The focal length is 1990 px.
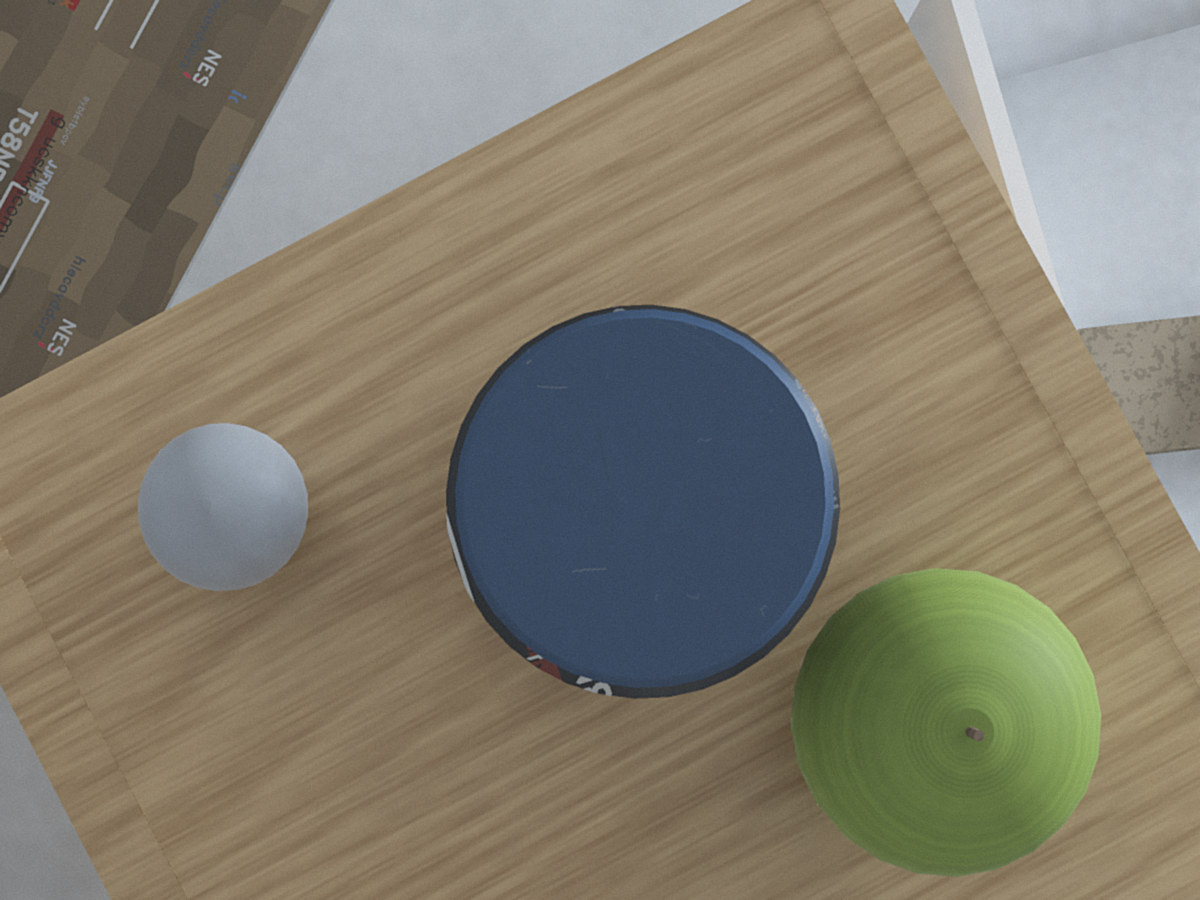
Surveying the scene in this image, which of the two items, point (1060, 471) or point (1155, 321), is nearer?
point (1060, 471)

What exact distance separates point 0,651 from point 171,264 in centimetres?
125.5

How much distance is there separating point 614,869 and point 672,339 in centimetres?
17.2

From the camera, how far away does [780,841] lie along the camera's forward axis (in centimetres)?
52.4

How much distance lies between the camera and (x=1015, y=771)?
458 millimetres

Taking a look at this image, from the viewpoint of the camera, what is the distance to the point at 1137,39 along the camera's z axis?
3.086 ft

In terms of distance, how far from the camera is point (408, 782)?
0.525 metres

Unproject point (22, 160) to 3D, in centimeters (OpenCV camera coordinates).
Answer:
(-50.8, -25.5, 174.9)

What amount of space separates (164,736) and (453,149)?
18.80 inches

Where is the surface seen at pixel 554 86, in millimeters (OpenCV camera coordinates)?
(-22, -174, 950)

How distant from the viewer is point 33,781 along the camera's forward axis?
0.930 metres

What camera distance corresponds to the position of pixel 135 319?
1.741 m

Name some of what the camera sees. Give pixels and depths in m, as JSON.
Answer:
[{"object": "ball", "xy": [222, 507], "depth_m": 0.487}]

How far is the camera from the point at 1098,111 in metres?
0.945

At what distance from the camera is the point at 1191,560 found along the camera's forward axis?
0.528 meters

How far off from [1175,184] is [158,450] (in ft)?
1.911

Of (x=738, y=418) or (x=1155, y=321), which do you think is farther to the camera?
(x=1155, y=321)

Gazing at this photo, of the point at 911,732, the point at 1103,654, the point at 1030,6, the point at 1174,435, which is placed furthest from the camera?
the point at 1174,435
